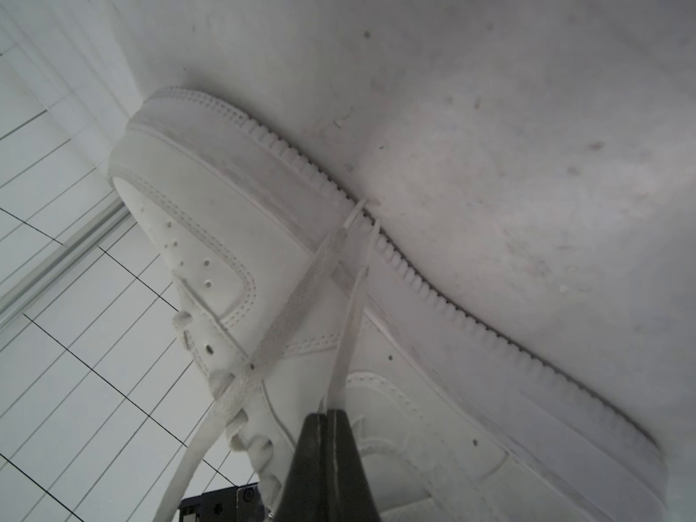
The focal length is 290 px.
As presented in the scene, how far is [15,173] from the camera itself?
371 millimetres

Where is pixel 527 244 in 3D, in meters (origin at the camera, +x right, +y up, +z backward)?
(0.050, 0.004, -0.087)

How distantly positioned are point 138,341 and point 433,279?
64.4 centimetres

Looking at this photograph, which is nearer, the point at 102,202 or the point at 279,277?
the point at 279,277

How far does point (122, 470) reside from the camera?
0.497 metres

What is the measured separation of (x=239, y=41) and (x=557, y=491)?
173 millimetres

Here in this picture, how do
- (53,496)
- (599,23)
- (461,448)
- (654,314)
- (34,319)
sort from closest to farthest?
(599,23) < (654,314) < (461,448) < (53,496) < (34,319)

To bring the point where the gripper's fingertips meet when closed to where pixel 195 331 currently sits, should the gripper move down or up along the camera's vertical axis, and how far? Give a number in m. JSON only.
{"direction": "up", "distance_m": 0.023}

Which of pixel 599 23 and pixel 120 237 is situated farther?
pixel 120 237

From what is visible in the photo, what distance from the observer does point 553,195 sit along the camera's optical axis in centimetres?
7.2

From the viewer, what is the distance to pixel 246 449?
0.117 m

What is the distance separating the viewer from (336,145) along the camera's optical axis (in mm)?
99

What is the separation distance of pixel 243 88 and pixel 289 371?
0.098 metres

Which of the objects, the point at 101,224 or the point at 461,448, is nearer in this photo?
the point at 461,448

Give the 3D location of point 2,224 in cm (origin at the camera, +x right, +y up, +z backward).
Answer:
(-52.7, 5.2, -40.1)

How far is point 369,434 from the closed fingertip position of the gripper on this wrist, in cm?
2.5

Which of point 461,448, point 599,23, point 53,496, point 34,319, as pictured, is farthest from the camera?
point 34,319

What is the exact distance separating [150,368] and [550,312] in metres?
0.669

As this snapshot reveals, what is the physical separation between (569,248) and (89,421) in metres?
0.734

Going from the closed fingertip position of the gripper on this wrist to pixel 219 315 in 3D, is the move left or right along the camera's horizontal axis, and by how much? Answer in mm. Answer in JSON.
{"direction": "left", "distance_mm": 44}

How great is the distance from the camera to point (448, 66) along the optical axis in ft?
0.208

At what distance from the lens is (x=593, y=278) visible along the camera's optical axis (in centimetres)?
8.3

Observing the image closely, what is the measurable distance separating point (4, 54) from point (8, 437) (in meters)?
0.573

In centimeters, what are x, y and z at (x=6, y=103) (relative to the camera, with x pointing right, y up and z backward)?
(-40.8, 17.6, -31.4)

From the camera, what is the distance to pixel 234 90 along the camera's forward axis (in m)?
0.108

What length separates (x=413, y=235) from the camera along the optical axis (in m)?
0.113

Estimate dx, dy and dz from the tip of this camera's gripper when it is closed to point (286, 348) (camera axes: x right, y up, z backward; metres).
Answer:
(-0.016, 0.020, -0.012)
